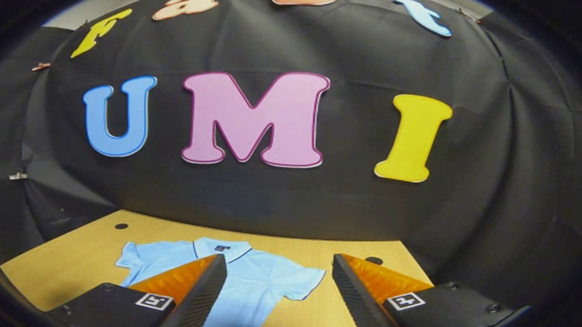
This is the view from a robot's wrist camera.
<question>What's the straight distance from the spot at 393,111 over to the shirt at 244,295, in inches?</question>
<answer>Roughly 25.4 in</answer>
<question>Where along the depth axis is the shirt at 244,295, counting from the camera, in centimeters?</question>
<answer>Roughly 41.8 cm</answer>
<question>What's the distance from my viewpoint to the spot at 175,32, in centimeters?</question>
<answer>Roughly 51.8 cm</answer>
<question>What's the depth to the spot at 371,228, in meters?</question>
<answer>Roughly 0.674 m</answer>
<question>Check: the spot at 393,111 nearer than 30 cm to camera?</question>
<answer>No</answer>
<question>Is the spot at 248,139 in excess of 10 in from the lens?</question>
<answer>Yes</answer>
